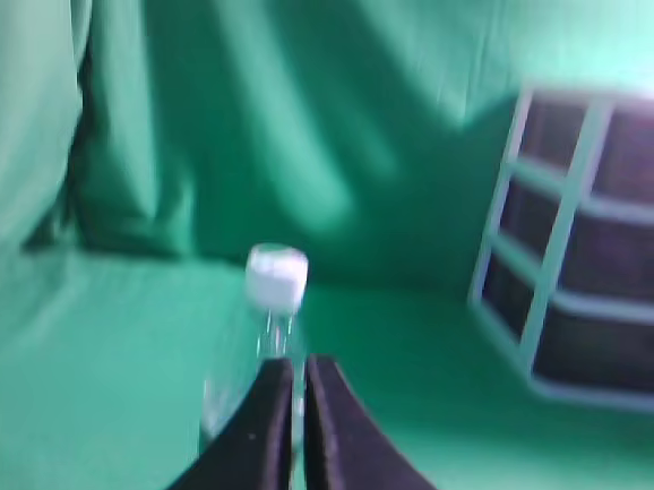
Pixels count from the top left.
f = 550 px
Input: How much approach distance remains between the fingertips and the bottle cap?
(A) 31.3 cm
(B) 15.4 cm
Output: B
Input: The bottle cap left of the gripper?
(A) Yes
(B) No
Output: A
